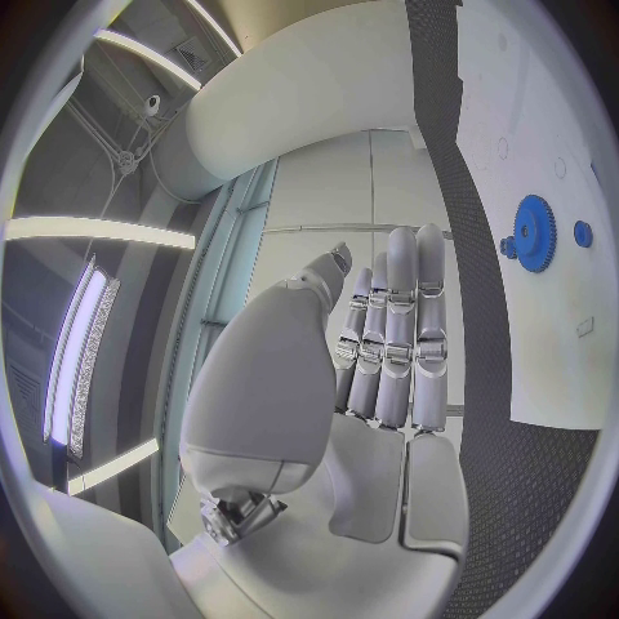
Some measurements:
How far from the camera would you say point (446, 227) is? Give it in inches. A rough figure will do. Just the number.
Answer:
39
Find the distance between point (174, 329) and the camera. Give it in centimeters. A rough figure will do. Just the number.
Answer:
155
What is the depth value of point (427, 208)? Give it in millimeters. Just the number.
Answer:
1044
